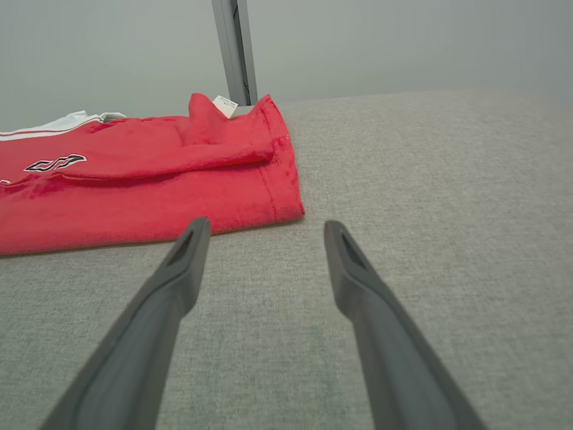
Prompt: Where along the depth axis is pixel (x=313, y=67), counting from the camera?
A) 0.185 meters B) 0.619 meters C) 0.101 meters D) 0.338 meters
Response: B

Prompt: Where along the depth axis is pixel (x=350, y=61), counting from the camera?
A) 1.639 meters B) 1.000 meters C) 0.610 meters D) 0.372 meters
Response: C

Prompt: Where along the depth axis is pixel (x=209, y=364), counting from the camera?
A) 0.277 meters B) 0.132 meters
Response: B

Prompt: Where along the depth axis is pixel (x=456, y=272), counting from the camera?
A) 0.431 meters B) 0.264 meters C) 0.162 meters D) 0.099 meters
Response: C

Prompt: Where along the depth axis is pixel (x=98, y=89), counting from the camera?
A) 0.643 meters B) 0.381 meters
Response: A

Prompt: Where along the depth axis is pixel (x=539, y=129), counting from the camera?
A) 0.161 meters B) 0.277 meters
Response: B

